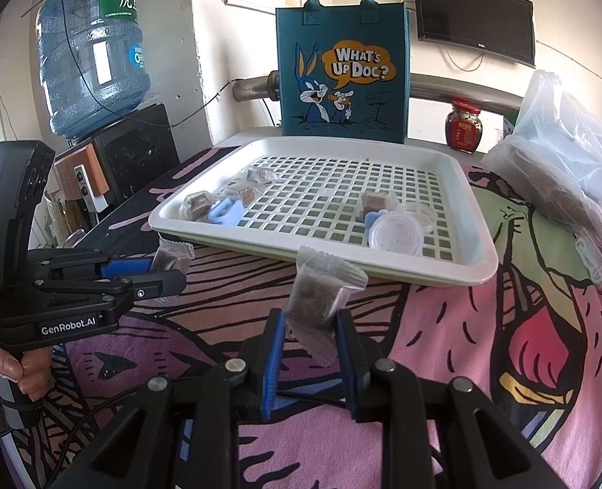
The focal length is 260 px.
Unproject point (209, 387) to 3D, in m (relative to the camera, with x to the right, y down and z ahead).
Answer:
(-0.027, 0.042, 0.064)

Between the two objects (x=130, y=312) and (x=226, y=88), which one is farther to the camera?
(x=226, y=88)

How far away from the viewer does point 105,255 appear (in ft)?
0.54

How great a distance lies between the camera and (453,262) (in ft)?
0.60

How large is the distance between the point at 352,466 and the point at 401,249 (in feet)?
0.49

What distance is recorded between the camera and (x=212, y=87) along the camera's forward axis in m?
0.50

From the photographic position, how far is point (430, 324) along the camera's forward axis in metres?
0.15

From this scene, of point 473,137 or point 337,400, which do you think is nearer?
point 337,400

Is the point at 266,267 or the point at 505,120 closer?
the point at 266,267

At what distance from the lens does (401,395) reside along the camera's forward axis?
0.199 feet

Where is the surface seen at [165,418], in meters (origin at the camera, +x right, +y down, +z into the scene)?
(-0.038, 0.048, 0.053)

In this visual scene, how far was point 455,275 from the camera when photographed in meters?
0.14

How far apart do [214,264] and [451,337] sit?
200 millimetres

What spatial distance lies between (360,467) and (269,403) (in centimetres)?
7.8

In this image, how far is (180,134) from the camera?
0.56 m

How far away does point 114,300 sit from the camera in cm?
11.0

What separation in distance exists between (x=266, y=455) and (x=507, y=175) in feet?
1.46
